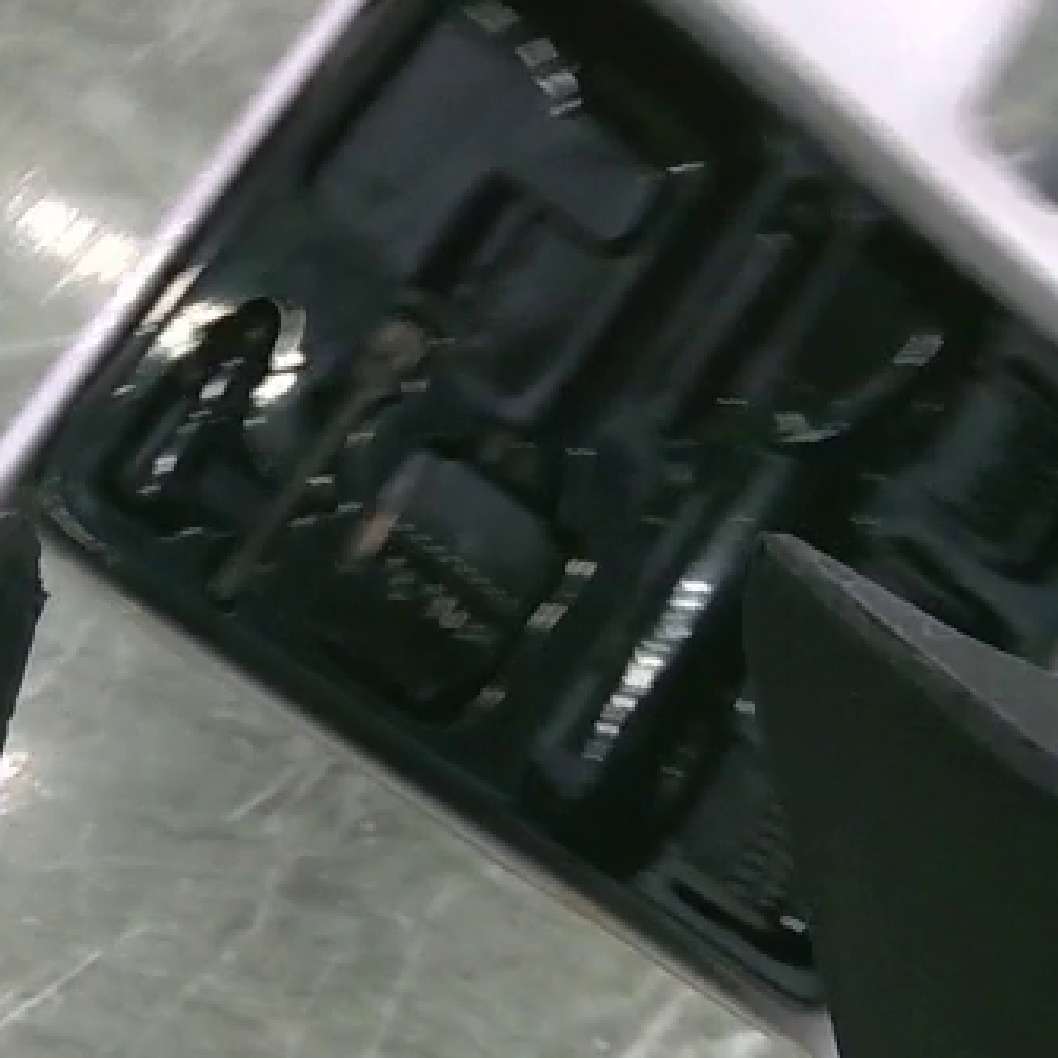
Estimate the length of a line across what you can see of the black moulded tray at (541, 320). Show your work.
Actual size ~ 19.6 cm
Edge pixels: (394, 771), (829, 159)
Size in the image = sqrt((829 - 394)**2 + (771 - 159)**2) = 751 px
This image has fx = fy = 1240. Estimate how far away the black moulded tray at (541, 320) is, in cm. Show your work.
Distance = focal length * actual size / size in the image = 1240 * 19.6 / 751 = 32.4 cm
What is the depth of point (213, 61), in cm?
34.8
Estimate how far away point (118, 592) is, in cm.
28.5
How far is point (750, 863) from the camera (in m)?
0.330
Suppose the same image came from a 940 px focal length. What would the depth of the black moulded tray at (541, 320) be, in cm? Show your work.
Distance = focal length * actual size / size in the image = 940 * 19.6 / 751 = 24.5 cm
